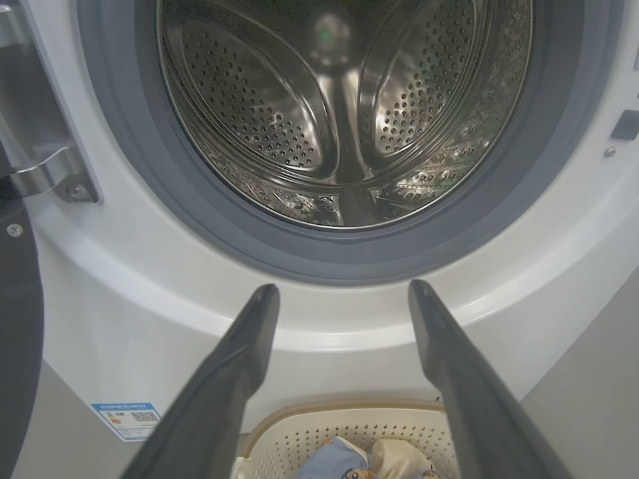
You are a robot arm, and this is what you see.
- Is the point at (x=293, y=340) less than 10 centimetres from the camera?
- no
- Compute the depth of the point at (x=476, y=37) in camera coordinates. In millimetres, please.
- roughly 442 millimetres
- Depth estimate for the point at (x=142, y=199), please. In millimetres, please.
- roughly 236 millimetres
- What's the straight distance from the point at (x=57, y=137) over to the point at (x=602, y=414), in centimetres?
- roughly 76.3 centimetres
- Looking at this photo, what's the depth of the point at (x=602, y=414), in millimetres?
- roughly 485 millimetres
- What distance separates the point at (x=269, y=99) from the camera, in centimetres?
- roughly 49.5 centimetres
